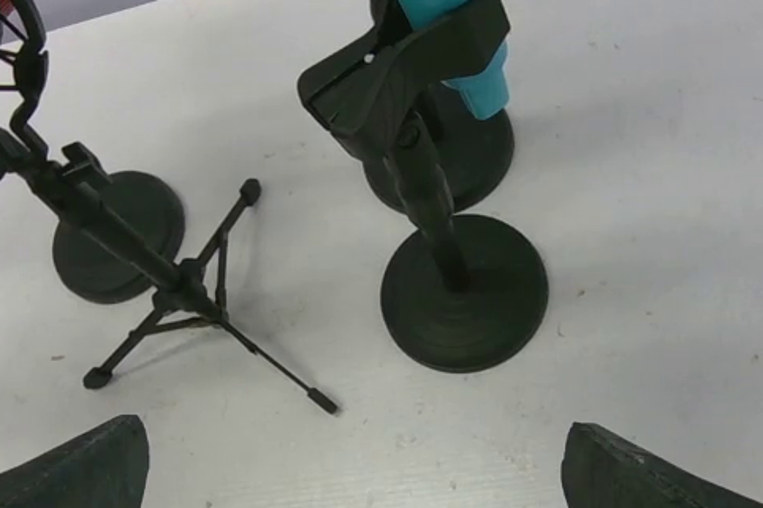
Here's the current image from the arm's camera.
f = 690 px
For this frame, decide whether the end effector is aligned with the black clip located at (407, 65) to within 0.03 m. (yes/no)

Yes

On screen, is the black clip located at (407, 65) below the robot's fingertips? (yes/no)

No.

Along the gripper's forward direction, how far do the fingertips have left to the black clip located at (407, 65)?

About 7 in.

